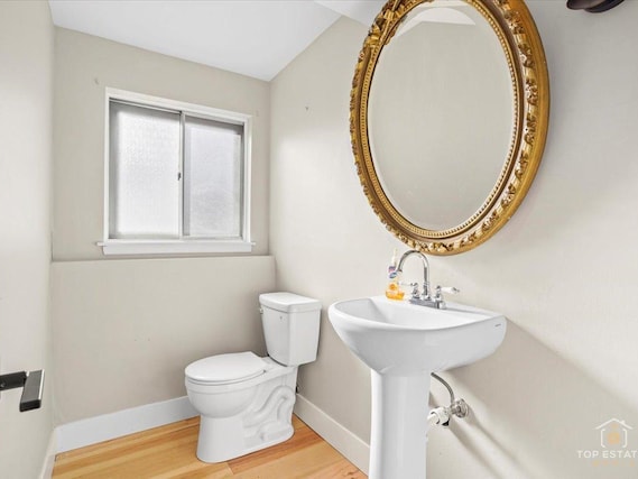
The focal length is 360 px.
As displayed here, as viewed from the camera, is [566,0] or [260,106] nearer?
[566,0]

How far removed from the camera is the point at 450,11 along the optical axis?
1.34 meters

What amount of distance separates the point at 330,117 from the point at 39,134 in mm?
1390

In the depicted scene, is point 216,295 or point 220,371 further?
point 216,295

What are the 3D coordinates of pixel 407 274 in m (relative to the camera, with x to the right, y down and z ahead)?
(0.38, 0.15, 1.55)

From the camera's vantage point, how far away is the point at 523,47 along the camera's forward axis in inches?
42.9

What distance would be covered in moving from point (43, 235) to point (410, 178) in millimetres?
1703

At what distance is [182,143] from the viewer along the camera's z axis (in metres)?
2.43

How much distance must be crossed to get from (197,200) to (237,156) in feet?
1.47

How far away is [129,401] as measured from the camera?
210cm

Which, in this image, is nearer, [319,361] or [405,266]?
[405,266]

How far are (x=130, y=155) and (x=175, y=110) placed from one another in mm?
431

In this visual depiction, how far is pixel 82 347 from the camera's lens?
1.97m

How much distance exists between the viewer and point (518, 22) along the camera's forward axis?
1.10 m

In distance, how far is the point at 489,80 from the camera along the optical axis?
1221 millimetres

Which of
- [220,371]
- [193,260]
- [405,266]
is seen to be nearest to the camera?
[405,266]

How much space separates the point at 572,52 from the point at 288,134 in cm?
169

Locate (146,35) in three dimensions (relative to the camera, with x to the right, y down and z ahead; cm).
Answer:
(-102, -120, 208)

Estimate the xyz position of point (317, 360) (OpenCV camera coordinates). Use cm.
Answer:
(-1, 74, 216)

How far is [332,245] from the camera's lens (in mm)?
2021

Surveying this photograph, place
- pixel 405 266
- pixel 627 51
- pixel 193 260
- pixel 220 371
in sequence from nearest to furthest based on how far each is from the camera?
pixel 627 51 < pixel 405 266 < pixel 220 371 < pixel 193 260

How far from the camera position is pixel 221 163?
8.53 ft

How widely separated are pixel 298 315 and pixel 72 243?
4.49ft
